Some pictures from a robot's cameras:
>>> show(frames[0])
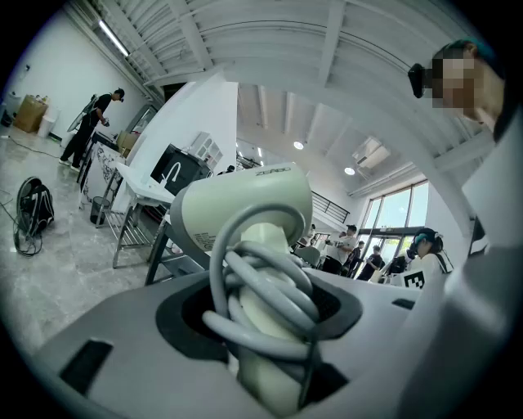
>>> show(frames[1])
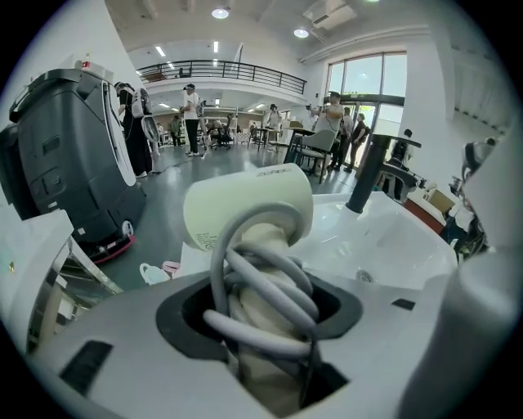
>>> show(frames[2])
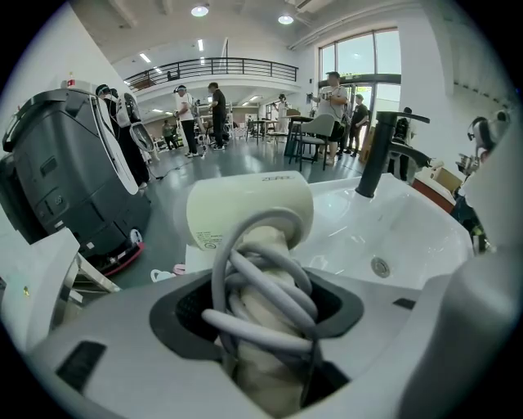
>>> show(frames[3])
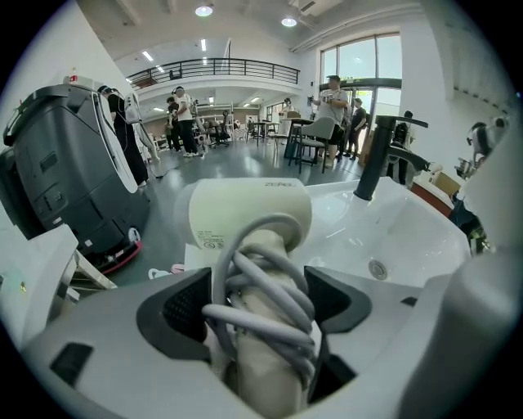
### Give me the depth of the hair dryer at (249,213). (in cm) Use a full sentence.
The camera is separated from the hair dryer at (249,213) by 10 cm.

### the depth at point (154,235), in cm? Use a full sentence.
The range from the camera to point (154,235) is 68 cm.

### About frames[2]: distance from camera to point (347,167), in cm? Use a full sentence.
Measured from the camera, point (347,167) is 195 cm away.

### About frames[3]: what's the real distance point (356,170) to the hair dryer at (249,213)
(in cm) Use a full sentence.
Going straight from point (356,170) to the hair dryer at (249,213) covers 296 cm.

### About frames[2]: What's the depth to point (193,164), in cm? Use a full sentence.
Looking through the camera, point (193,164) is about 204 cm away.

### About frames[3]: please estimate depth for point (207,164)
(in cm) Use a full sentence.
The distance between the lens and point (207,164) is 198 cm.

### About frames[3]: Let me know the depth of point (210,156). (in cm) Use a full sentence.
Point (210,156) has a depth from the camera of 249 cm.

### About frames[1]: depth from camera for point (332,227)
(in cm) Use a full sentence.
The depth of point (332,227) is 20 cm.

